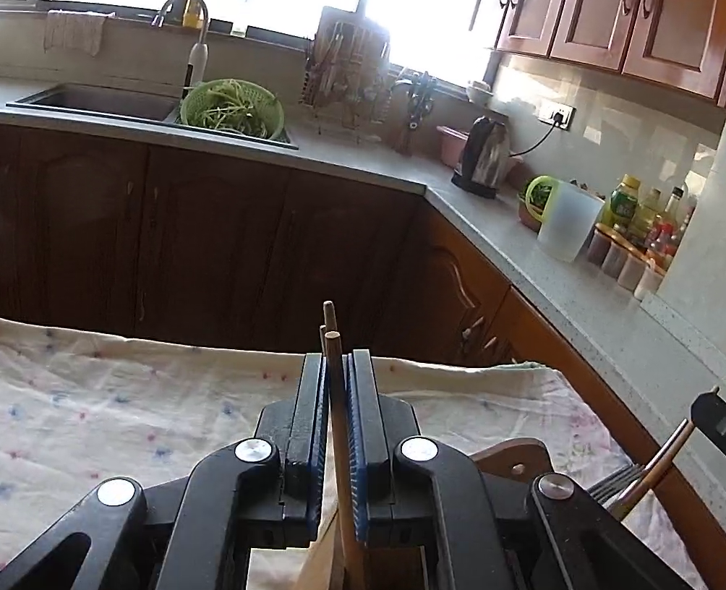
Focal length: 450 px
Question: Camera-to-grey counter at (570,278) range? Reply in plain English.
Answer: The grey counter at (570,278) sits about 85.2 centimeters away.

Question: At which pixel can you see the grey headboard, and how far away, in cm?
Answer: There isn't a grey headboard in this view.

Question: Estimate how far from the lens the green colander is. Reply in plain English.
Answer: It's 118.1 centimeters away.

Question: Which lies at a shorter distance from the camera: the spot at pixel (299,423) or the white jug? Reply in plain English.
Answer: The closer one is the spot at pixel (299,423).

